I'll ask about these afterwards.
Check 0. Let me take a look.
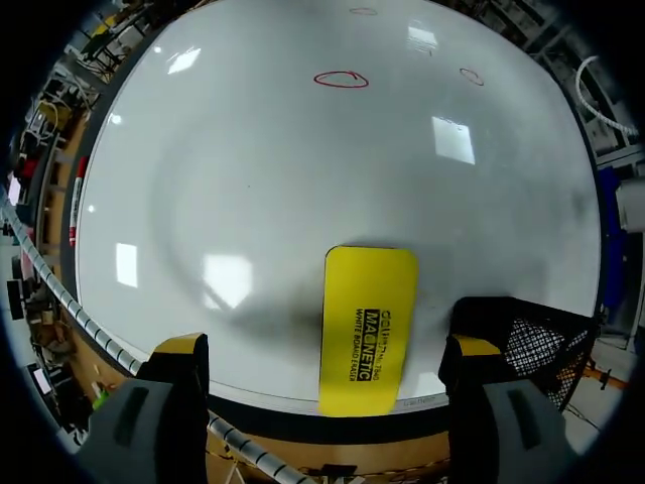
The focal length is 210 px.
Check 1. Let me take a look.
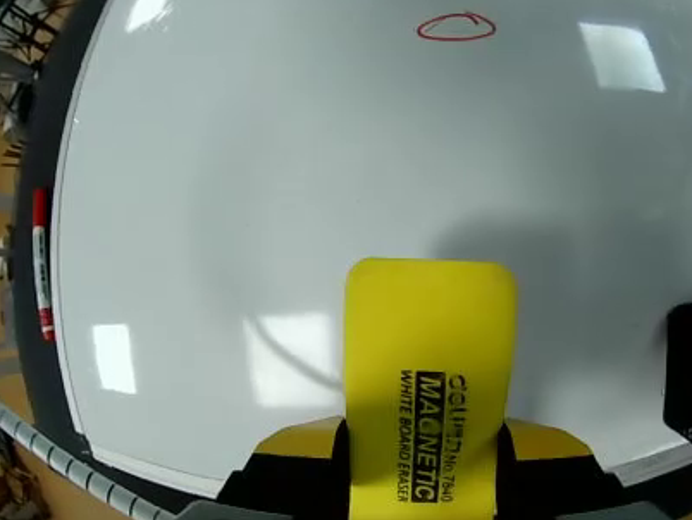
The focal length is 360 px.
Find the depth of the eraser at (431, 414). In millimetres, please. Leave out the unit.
98
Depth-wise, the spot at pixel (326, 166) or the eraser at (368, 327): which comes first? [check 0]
eraser at (368, 327)
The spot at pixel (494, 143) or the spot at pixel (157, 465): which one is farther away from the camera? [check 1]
spot at pixel (157, 465)
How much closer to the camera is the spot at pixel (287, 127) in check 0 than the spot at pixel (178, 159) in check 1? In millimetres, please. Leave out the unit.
78
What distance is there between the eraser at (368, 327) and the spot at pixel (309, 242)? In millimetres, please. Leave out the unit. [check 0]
62
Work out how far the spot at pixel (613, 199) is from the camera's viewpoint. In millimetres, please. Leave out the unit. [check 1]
143
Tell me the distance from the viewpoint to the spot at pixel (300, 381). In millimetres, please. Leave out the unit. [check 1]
183
